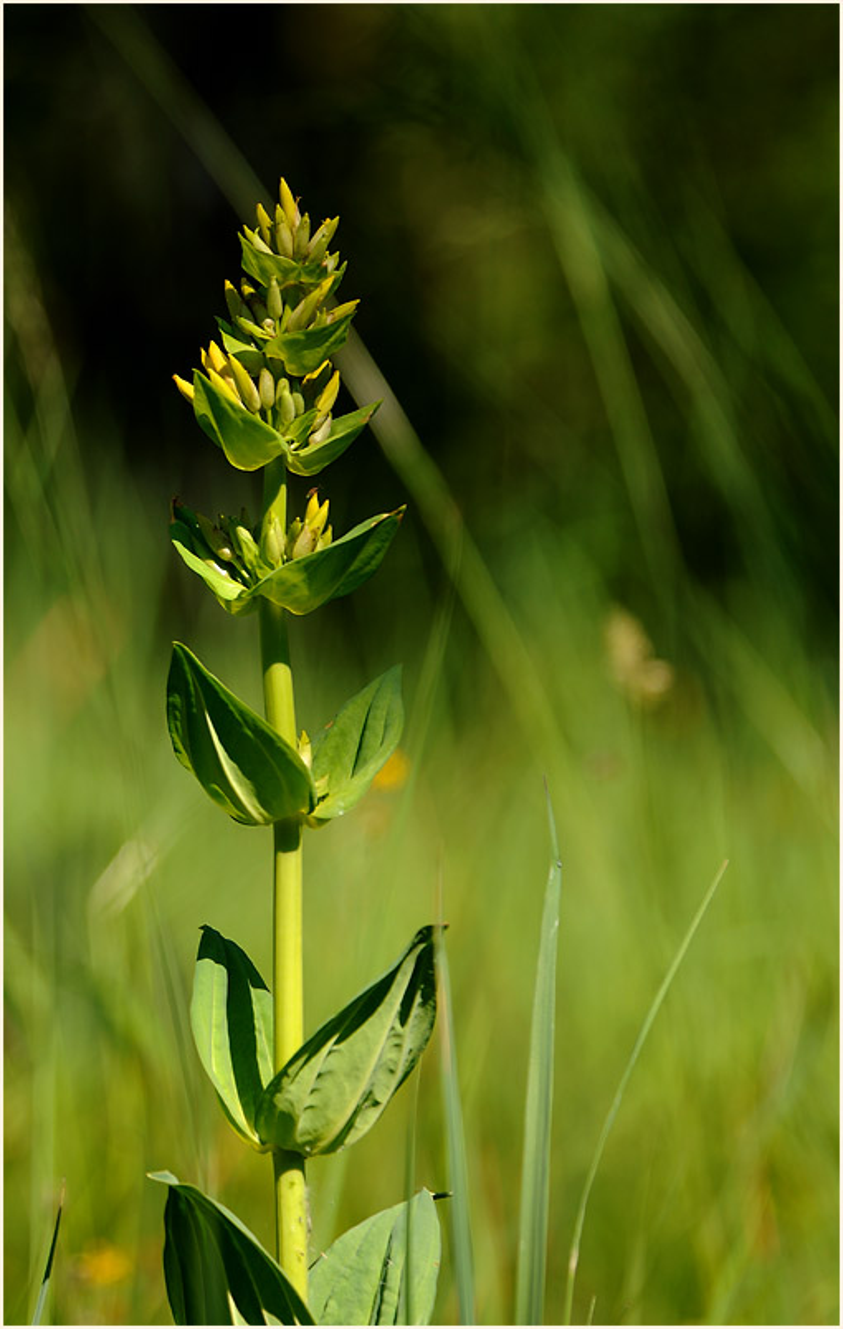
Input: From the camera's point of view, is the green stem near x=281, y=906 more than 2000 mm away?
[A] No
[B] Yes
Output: A
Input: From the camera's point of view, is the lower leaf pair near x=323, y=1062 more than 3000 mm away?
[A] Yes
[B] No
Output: B
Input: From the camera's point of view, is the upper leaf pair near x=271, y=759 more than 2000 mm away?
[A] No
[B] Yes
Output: A
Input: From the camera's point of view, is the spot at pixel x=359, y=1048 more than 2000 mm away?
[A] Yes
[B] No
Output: B
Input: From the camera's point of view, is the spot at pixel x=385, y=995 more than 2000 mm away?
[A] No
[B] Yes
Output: A
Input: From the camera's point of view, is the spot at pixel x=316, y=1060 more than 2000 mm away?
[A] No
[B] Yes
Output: A
